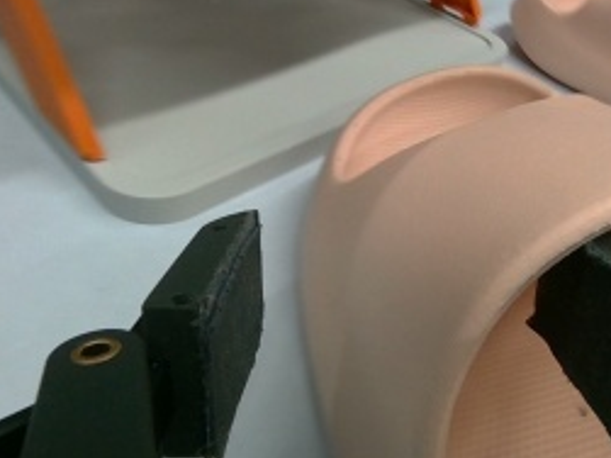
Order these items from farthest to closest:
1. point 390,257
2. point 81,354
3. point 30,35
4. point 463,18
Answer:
point 463,18, point 30,35, point 390,257, point 81,354

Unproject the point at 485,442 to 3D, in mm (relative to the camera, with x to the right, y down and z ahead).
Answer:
(42, 49, 119)

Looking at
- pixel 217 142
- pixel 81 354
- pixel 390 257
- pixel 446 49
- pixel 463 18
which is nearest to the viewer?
pixel 81 354

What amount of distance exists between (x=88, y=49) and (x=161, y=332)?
21.4cm

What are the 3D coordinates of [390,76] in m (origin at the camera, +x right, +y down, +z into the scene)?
(0.043, -0.076, 0.258)

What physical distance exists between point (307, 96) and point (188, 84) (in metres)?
0.052

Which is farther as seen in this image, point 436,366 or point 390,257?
point 390,257

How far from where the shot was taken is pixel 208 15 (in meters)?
0.283

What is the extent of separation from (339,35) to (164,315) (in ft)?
0.809

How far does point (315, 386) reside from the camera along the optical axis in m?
0.151

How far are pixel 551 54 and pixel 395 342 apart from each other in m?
0.262

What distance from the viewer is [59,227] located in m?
0.180

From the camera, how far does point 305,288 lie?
15.6cm

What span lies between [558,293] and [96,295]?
0.130 m

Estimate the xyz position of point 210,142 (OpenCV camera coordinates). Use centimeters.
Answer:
(-3.6, -3.3, 20.7)

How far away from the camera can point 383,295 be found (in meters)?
0.096

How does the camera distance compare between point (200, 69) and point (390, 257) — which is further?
point (200, 69)

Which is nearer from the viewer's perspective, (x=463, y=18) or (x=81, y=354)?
(x=81, y=354)

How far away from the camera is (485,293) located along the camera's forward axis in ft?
0.245

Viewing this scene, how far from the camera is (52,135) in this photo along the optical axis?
0.199m

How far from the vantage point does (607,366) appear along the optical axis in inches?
2.96

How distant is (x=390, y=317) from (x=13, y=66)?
0.202m

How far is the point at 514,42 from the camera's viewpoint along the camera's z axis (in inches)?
12.81
